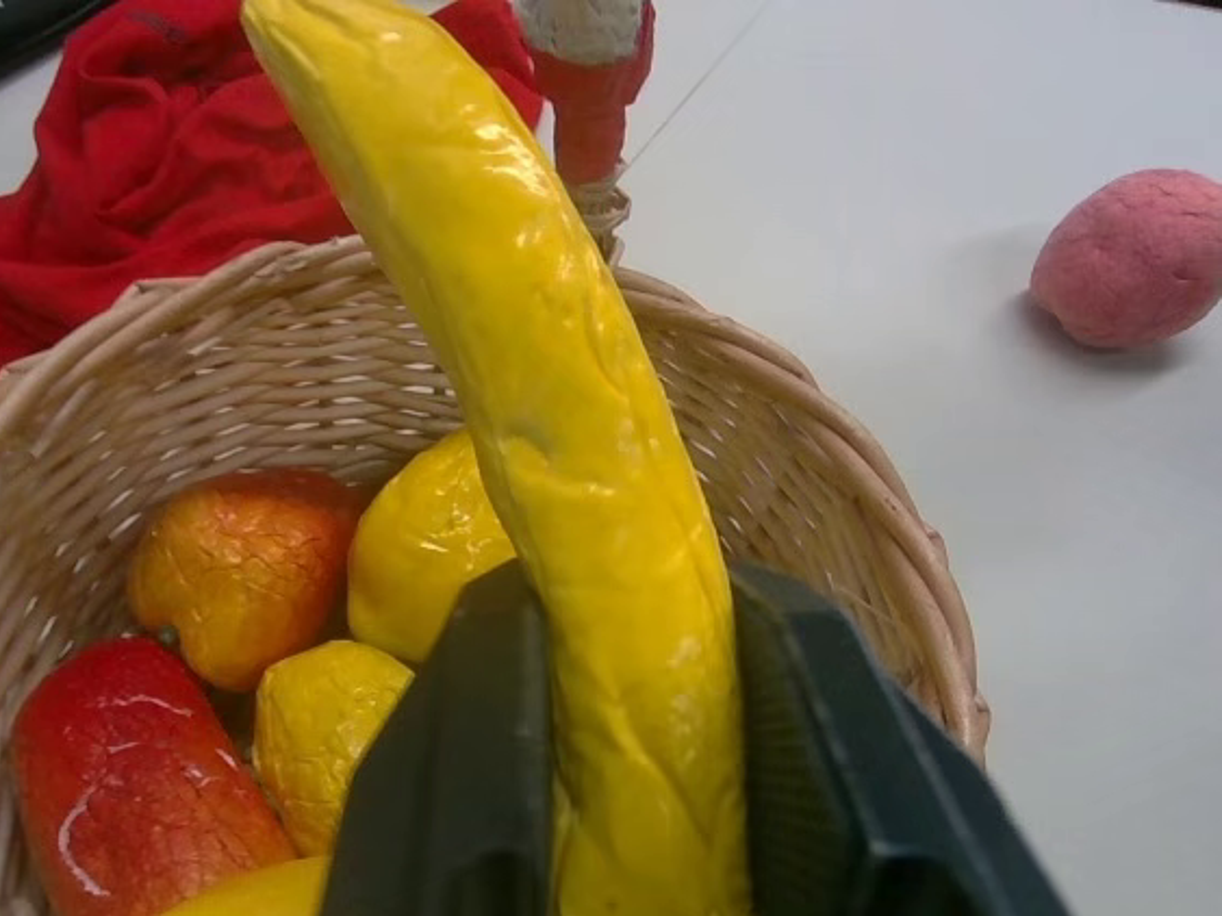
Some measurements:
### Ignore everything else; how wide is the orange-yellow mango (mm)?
about 53 mm

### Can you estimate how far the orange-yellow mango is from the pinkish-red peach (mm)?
about 297 mm

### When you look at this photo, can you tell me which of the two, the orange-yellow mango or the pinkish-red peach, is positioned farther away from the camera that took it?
the pinkish-red peach

